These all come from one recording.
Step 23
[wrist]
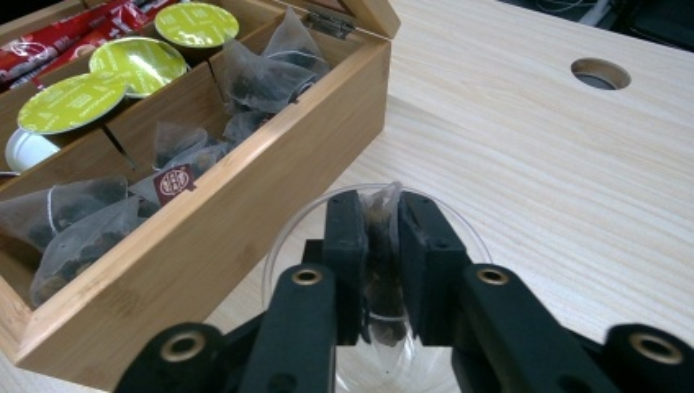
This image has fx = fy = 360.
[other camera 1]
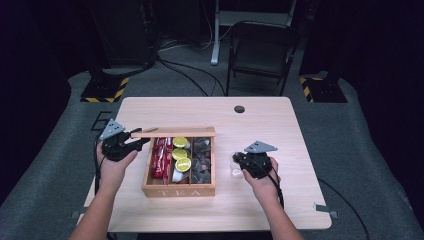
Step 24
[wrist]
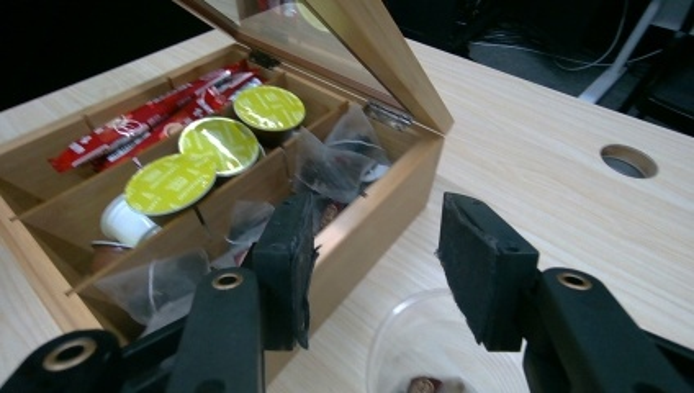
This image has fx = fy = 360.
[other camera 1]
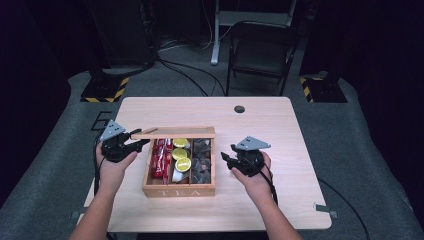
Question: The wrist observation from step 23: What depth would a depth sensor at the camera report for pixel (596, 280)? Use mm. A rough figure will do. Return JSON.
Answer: {"estimate_mm": 204}

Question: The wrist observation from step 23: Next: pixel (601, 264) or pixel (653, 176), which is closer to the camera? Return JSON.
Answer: {"estimate": "pixel (601, 264)"}

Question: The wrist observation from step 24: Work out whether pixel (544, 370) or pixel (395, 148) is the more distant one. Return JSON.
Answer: {"estimate": "pixel (395, 148)"}

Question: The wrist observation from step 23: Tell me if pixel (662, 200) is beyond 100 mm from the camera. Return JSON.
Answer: {"estimate": true}

